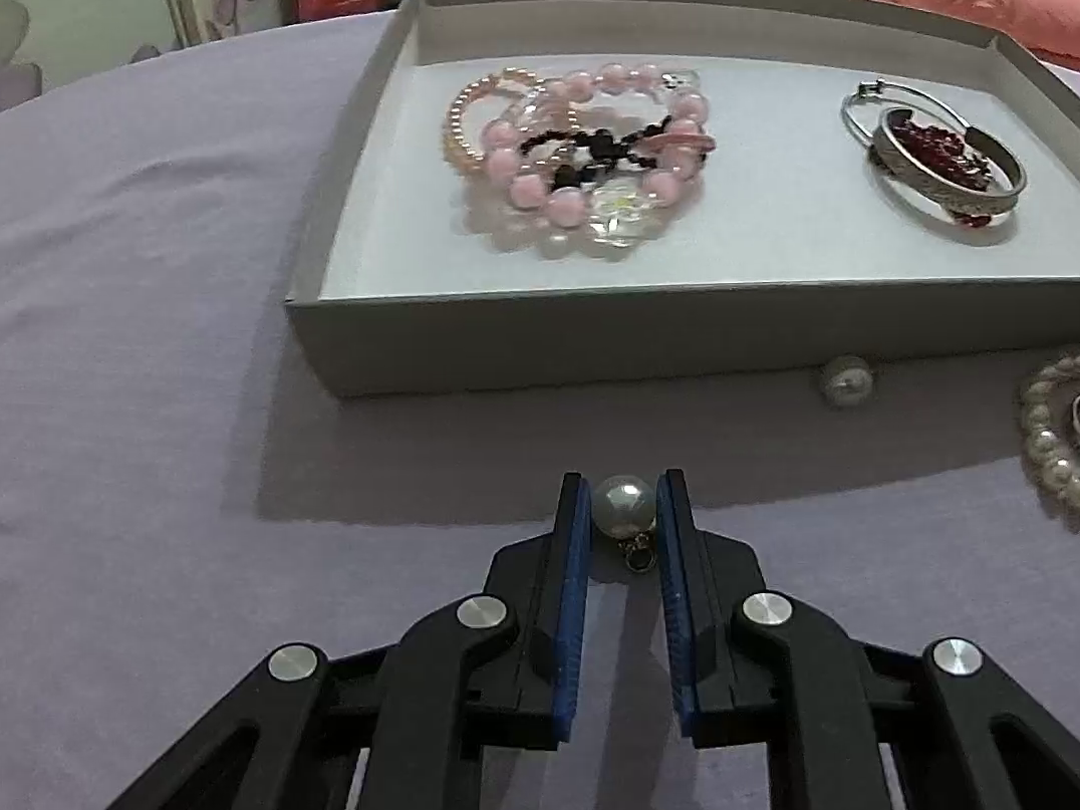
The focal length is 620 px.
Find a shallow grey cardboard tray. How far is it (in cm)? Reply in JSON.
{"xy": [376, 343], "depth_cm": 12.3}
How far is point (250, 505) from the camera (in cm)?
11.9
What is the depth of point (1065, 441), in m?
0.144
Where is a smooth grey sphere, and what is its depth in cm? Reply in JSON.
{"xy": [622, 502], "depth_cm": 11.9}
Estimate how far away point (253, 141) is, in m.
0.209
